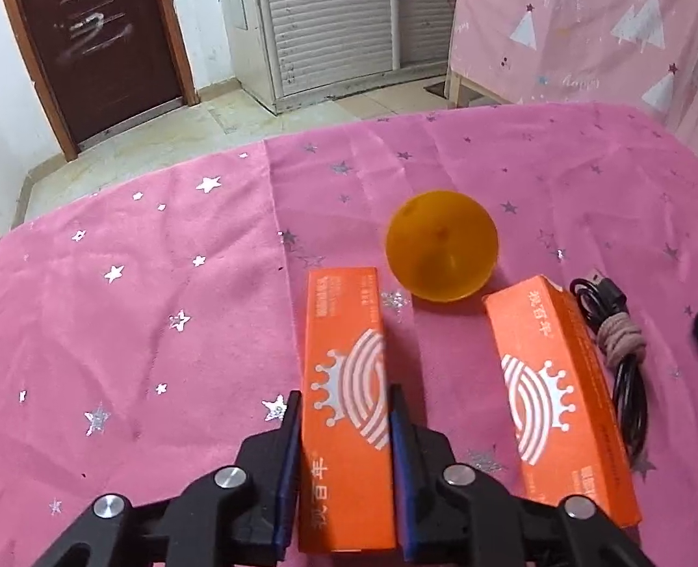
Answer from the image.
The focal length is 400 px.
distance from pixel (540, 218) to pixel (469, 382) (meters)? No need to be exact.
0.10 m

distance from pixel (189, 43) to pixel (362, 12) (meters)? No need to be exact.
1.02 m

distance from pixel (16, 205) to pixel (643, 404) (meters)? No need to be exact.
2.42 m

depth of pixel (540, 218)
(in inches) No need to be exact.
7 in

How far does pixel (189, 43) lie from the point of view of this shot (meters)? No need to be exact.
1.91 m

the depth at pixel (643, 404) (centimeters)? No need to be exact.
11 cm

